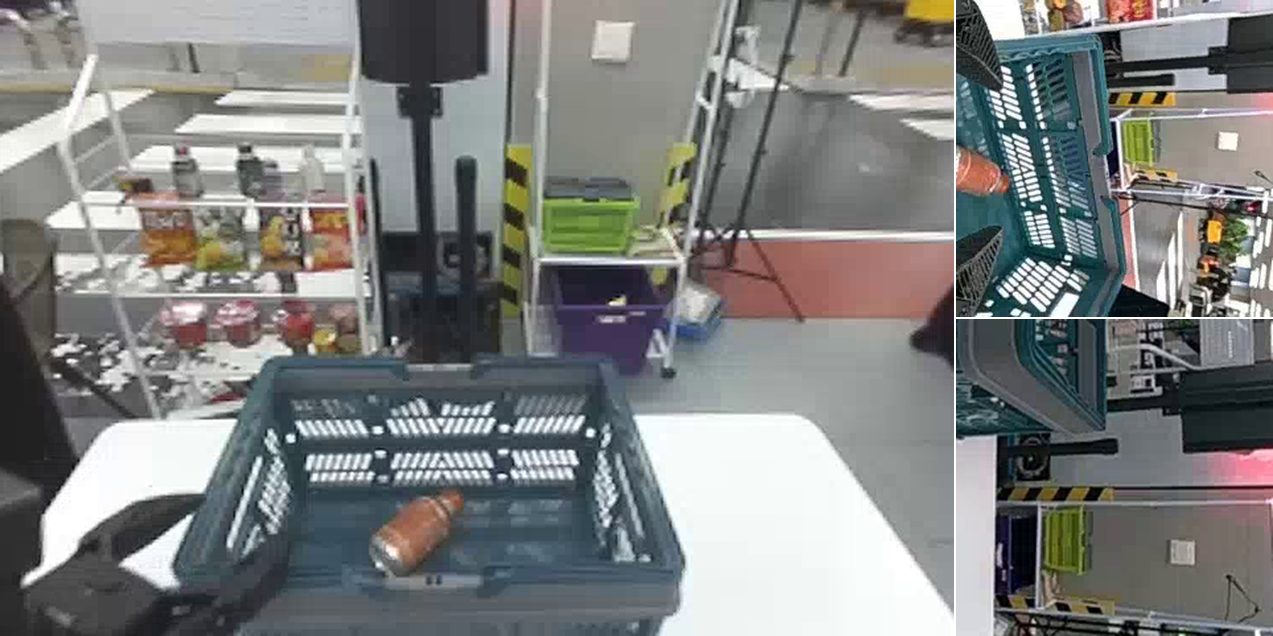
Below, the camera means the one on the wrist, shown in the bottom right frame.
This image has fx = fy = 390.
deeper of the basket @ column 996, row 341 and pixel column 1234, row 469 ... pixel column 1234, row 469
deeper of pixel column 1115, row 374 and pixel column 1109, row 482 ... pixel column 1109, row 482
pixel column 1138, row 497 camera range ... 2.28 metres
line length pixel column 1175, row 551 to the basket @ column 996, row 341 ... 2.02 metres
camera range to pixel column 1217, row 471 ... 2.24 metres
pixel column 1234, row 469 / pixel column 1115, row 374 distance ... 0.88 metres
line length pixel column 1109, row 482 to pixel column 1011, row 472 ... 0.64 metres
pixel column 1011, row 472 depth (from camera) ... 2.43 metres
